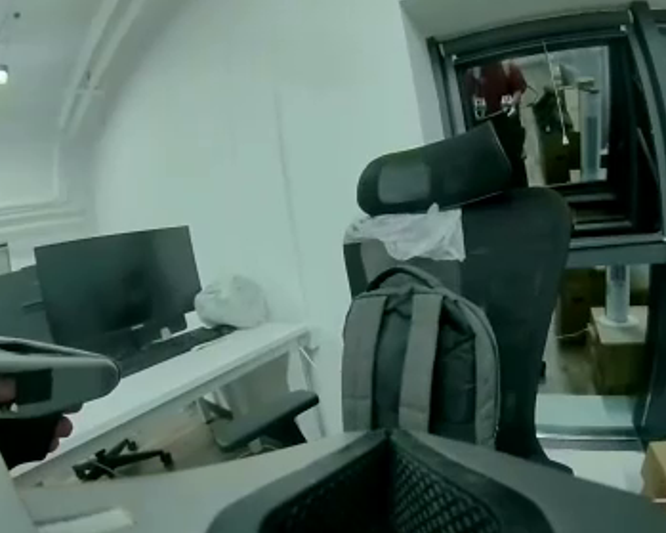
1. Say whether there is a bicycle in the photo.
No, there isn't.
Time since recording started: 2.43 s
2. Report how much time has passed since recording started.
2.43 s
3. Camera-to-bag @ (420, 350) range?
~38.6 centimetres.
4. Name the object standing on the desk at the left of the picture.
It is a black computer monitor.
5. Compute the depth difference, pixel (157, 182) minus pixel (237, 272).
~44.3 centimetres.
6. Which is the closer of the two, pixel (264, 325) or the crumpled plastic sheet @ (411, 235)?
The crumpled plastic sheet @ (411, 235).
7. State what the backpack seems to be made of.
Grey fabric
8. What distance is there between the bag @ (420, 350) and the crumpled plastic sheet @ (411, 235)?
~28.4 centimetres.
